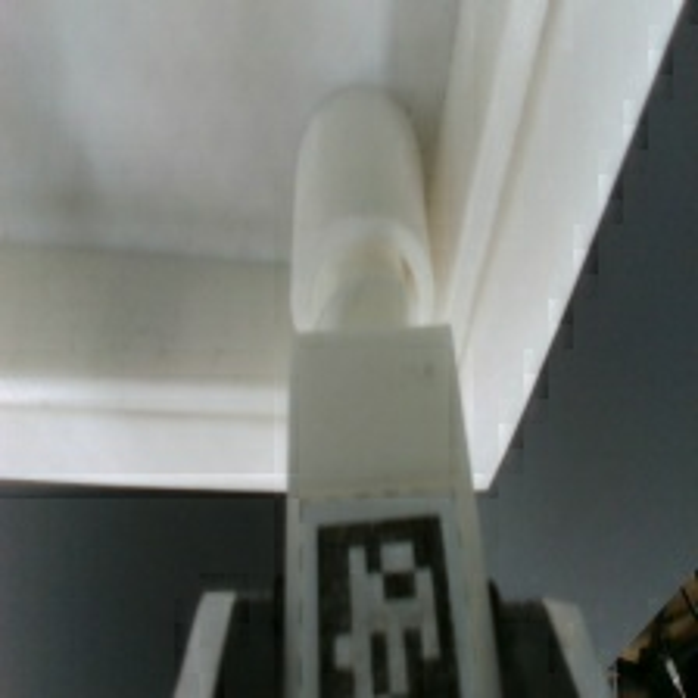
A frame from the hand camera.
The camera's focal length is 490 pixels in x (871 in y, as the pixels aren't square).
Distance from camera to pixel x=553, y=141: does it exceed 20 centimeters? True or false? false
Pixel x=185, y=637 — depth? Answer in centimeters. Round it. Around 26 centimeters.
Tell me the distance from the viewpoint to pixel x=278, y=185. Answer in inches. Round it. It's about 5 inches away.
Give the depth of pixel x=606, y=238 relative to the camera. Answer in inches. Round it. It's roughly 6 inches from the lens.
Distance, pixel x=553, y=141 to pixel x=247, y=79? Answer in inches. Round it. It's about 3 inches.
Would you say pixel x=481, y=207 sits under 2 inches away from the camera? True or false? false
